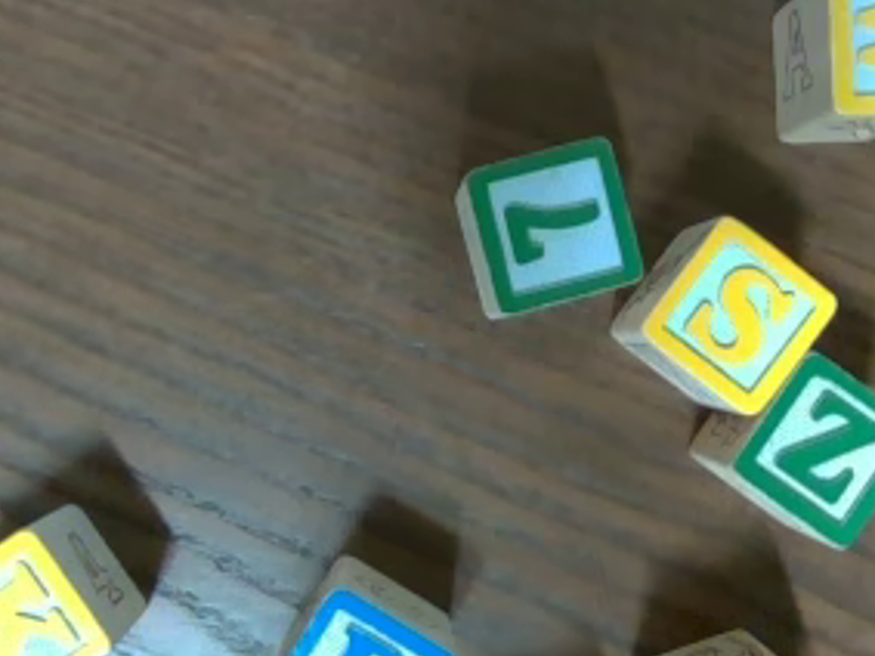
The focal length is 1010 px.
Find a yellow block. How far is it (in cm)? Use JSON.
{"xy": [743, 314], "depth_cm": 20.0}
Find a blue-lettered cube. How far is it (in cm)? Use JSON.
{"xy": [372, 654], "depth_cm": 20.1}
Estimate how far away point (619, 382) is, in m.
0.230
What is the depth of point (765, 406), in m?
0.202
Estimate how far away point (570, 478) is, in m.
0.231
